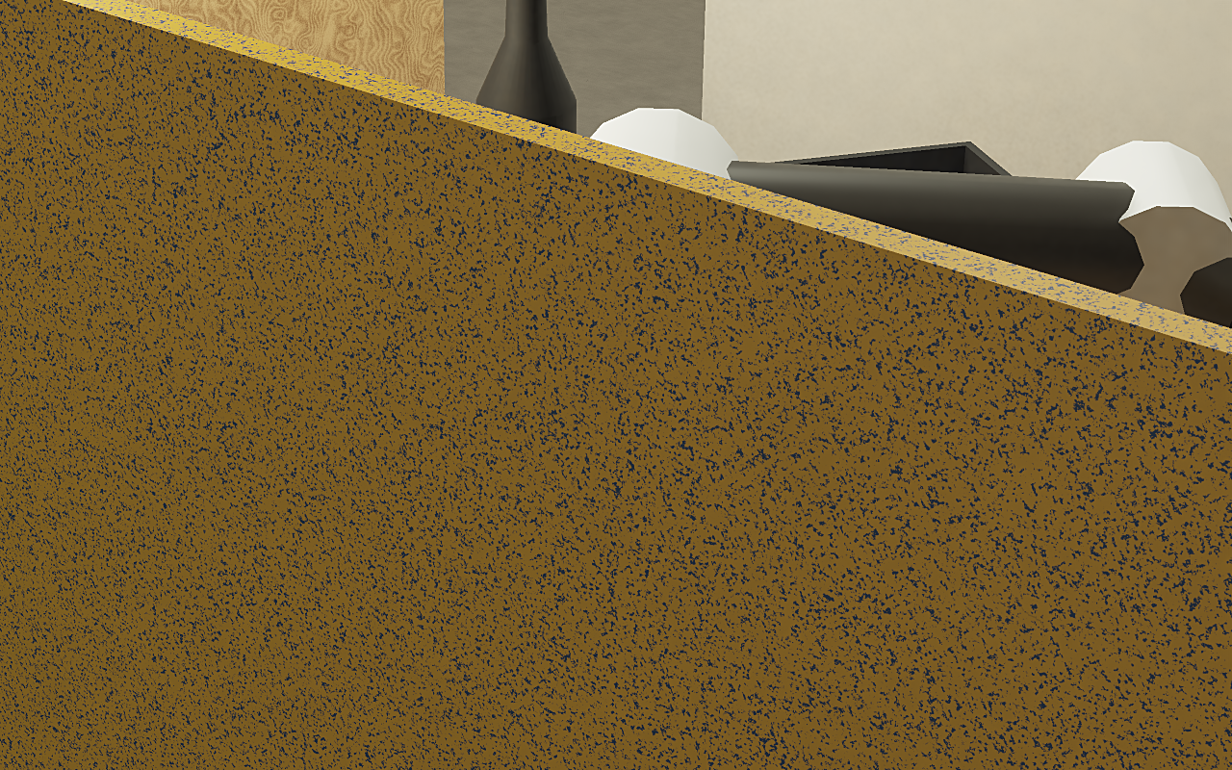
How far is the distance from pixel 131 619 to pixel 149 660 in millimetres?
25

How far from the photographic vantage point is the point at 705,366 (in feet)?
3.57

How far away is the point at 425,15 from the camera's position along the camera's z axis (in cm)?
225.6

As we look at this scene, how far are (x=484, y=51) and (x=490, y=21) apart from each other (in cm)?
18.4

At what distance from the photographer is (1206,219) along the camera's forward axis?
1.42 m

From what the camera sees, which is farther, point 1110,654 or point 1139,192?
point 1139,192

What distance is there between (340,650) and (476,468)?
167 millimetres

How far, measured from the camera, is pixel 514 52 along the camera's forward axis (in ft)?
6.22

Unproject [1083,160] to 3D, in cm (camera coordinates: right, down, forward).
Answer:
(39.3, -18.9, 215.7)

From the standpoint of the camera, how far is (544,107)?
6.233 ft

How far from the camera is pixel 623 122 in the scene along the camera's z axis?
1.32 metres

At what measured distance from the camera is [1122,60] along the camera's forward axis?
2.10 meters

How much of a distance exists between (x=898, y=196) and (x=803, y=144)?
99.1 cm

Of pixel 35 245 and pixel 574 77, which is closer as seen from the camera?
pixel 35 245

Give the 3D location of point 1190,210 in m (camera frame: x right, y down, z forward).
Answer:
(0.318, -0.097, 1.420)

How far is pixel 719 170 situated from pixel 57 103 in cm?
33.7

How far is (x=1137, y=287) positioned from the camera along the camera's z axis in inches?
56.80

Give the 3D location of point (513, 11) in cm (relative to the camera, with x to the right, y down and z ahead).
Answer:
(-7.5, -27.5, 188.7)

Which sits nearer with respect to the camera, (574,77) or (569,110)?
(569,110)

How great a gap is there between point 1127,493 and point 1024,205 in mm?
439

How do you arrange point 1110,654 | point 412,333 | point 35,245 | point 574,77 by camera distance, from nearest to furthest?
point 1110,654 < point 412,333 < point 35,245 < point 574,77

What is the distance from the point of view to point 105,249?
1316 millimetres

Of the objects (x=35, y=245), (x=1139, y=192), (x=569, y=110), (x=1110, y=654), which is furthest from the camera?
(x=569, y=110)
